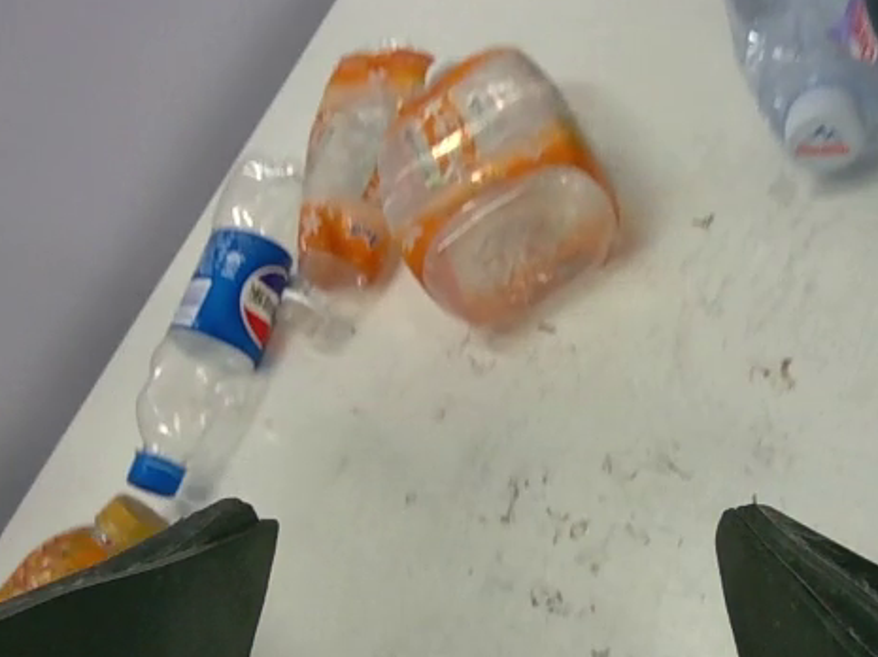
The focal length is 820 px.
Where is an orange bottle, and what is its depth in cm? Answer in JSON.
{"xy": [51, 559], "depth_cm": 45.9}
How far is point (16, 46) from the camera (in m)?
0.583
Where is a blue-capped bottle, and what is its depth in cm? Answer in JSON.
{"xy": [201, 393], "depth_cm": 51.6}
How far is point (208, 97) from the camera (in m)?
0.695
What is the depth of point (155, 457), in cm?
48.9
